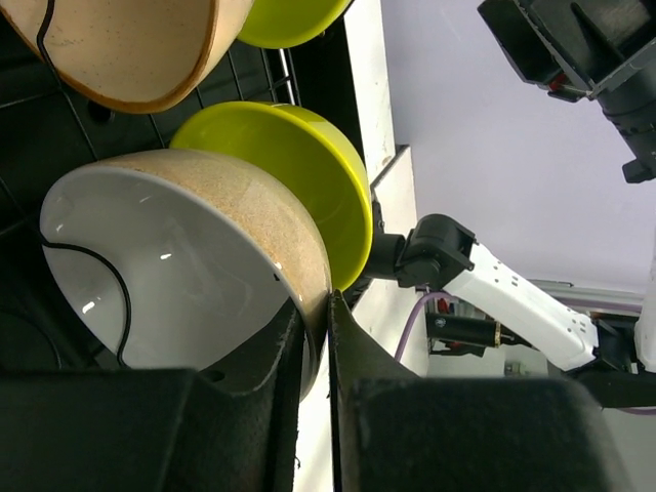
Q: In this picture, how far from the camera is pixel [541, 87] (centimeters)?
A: 34.9 cm
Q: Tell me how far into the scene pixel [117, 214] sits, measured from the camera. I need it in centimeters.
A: 15.7 cm
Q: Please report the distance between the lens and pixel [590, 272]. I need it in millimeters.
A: 758 mm
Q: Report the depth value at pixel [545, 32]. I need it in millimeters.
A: 252 mm
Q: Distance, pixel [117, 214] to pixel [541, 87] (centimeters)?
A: 35.5 cm
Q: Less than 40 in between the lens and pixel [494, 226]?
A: yes
